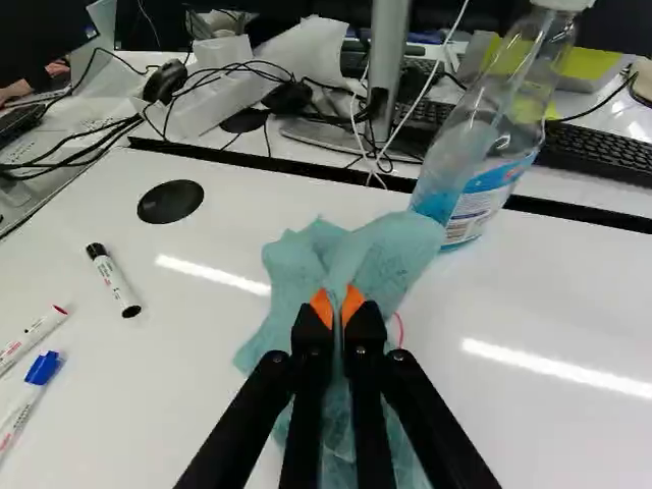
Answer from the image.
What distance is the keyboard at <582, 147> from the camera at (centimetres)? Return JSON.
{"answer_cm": 34.5}
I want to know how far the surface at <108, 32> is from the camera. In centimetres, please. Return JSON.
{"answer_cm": 68.9}
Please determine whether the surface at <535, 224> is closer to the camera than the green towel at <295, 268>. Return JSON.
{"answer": false}
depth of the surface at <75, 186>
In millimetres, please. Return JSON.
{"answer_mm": 357}
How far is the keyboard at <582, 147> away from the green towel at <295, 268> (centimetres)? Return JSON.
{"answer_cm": 45.2}
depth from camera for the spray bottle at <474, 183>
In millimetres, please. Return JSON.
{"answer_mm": 200}
